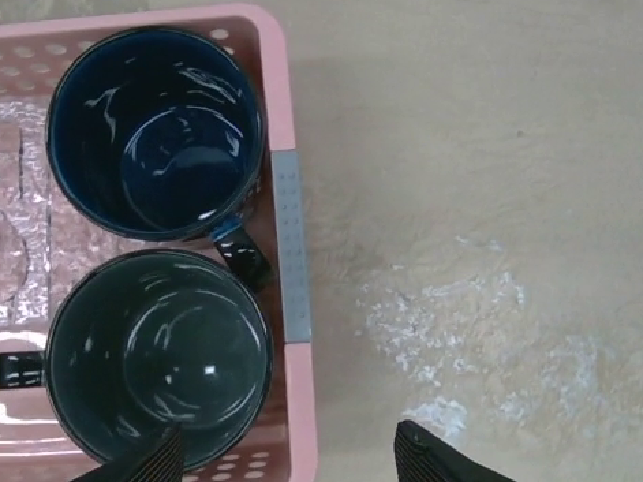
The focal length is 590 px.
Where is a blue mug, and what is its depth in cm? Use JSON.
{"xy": [157, 150], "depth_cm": 31.0}
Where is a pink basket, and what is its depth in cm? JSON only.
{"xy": [0, 62], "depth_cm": 26.9}
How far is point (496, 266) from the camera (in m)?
0.32
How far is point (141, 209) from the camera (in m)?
0.31
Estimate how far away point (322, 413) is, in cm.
31.8
